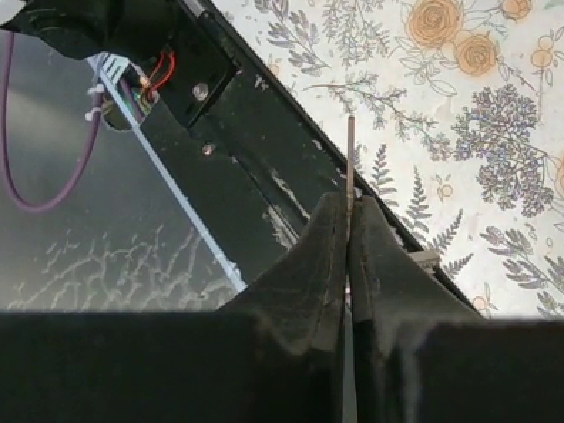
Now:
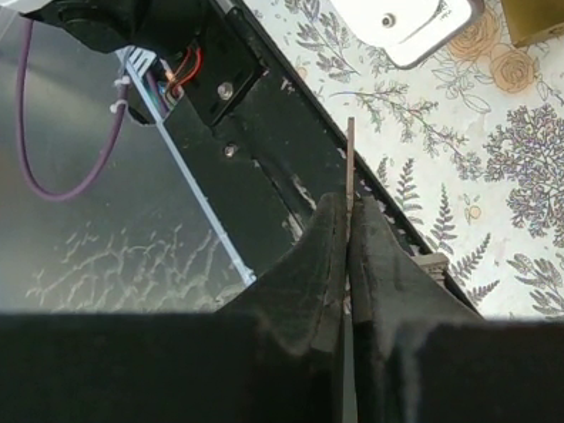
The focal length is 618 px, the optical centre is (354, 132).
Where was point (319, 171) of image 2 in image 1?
[296, 163]
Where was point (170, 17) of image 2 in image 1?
[142, 22]
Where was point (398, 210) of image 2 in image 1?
[374, 194]
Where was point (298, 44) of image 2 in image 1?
[269, 43]
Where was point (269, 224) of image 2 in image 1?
[250, 217]
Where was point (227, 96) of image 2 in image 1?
[202, 96]
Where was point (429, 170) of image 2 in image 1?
[401, 154]
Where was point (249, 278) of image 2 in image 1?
[233, 272]
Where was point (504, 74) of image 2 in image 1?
[468, 59]
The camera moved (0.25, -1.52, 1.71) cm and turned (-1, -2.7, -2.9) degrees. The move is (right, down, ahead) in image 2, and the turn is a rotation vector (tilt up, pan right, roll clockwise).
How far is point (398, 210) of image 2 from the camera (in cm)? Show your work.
In image 1: (374, 194)
Lens distortion: small
Corrected for the turn = (374, 194) rotated by (1, 2.7, 2.9) degrees = (400, 185)
Shift in y = 185 - 210 = -25 px
Pixels from centre = 185 - 132 = 53 px
Depth = (focal length * move down - pixels from centre * move ahead) / shift = (618 * (-1.52) - 53 * 1.71) / (-25) = (-939.36 - 90.63) / (-25) = -1029.99 / (-25) = 41.2 cm
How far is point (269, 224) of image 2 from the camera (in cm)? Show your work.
In image 1: (250, 217)
Lens distortion: small
Corrected for the turn = (250, 217) rotated by (1, 2.7, 2.9) degrees = (276, 201)
Shift in y = 201 - 224 = -23 px
Pixels from centre = 201 - 132 = 69 px
Depth = (focal length * move down - pixels from centre * move ahead) / shift = (618 * (-1.52) - 69 * 1.71) / (-23) = (-939.36 - 117.99) / (-23) = -1057.35 / (-23) = 46.0 cm
